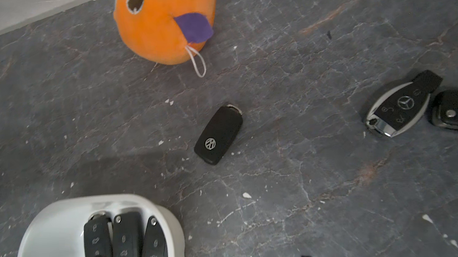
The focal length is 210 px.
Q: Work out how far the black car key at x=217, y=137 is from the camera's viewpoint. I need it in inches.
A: 9.2 in or so.
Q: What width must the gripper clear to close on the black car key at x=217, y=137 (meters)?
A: 0.034 m wide.
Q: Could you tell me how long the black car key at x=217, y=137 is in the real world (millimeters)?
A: Somewhere around 69 mm.
